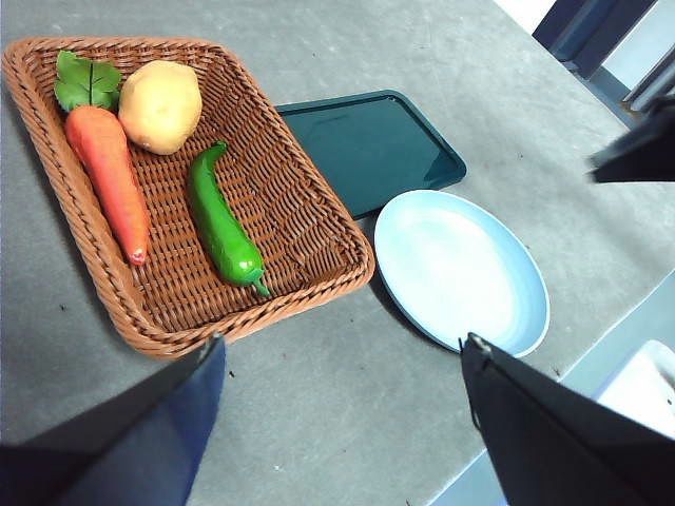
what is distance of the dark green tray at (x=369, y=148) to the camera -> It's 56.2 centimeters away.
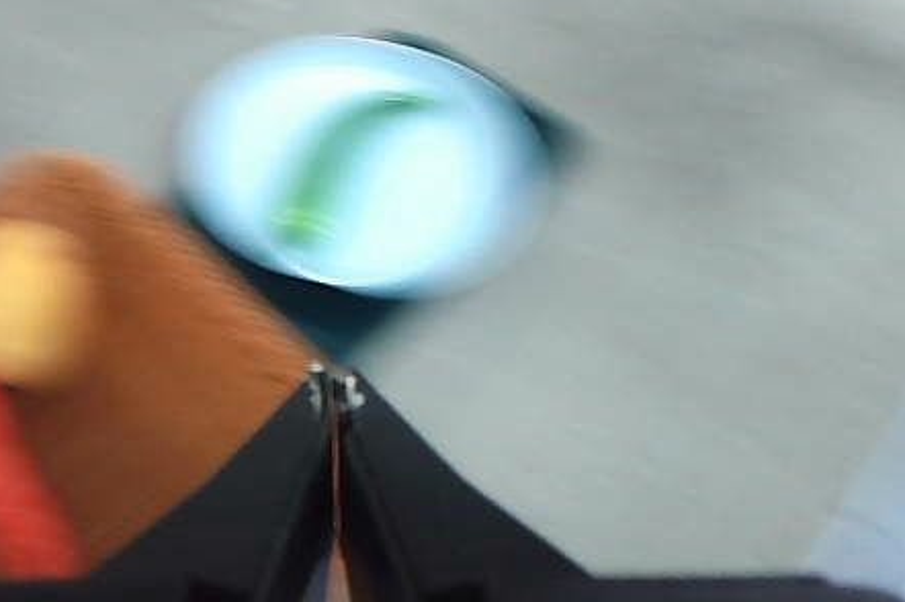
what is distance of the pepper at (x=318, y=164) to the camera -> It's 61.1 centimeters away.
